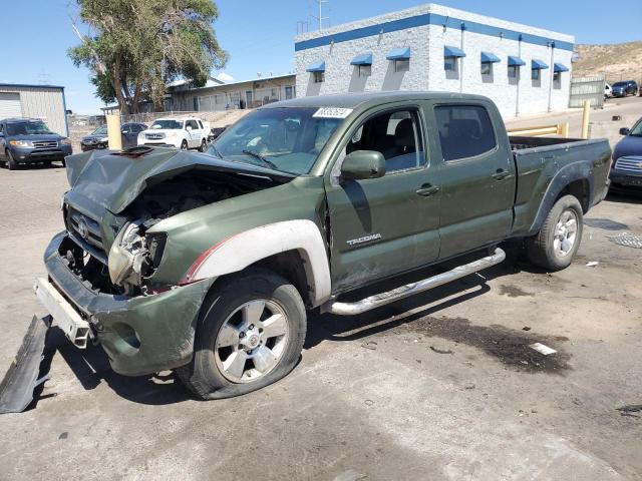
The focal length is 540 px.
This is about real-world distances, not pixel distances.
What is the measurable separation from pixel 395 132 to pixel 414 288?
1307 mm

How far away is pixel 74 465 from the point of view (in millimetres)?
2889

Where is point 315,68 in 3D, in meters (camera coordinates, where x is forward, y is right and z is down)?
(33.56, -0.34, -10.62)

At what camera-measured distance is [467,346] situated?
429 cm

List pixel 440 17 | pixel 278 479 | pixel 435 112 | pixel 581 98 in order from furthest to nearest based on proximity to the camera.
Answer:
pixel 581 98
pixel 440 17
pixel 435 112
pixel 278 479

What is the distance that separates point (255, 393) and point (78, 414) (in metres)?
1.10

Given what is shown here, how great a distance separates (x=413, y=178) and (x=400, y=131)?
0.50 m

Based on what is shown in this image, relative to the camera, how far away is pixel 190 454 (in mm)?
2961

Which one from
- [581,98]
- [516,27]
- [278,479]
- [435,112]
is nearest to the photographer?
[278,479]

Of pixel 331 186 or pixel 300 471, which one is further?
pixel 331 186

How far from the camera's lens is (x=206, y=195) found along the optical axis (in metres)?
3.79

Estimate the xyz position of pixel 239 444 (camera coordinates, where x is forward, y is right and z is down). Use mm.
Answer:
(3045, -458, 1144)

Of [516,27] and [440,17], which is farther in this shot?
[516,27]

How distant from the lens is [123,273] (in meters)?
3.10

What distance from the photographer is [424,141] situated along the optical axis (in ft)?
14.6

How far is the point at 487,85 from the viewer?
3155 centimetres

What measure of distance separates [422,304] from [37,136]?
17.9m

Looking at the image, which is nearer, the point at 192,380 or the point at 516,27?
the point at 192,380

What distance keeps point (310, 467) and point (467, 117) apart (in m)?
3.39

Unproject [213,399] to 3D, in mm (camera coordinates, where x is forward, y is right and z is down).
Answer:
(3463, -687, 1013)

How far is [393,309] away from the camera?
505 centimetres

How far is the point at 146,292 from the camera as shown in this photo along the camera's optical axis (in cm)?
311

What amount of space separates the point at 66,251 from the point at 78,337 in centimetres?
140
